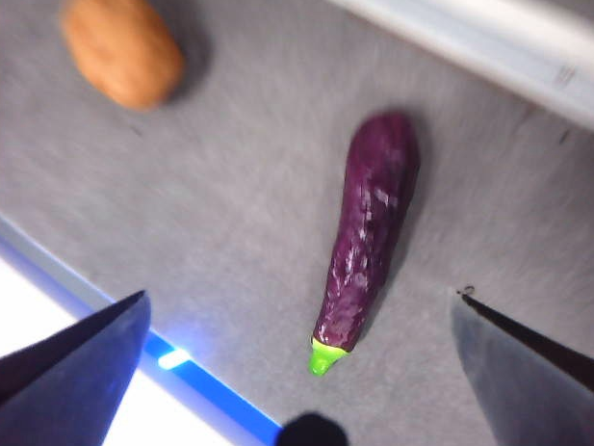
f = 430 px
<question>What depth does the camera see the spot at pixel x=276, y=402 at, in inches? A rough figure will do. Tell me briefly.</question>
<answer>Approximately 12in.</answer>
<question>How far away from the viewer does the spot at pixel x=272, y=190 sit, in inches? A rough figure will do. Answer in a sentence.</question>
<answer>I'd estimate 12in.</answer>
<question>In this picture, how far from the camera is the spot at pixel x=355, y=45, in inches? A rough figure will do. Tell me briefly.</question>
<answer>Close to 11in.</answer>
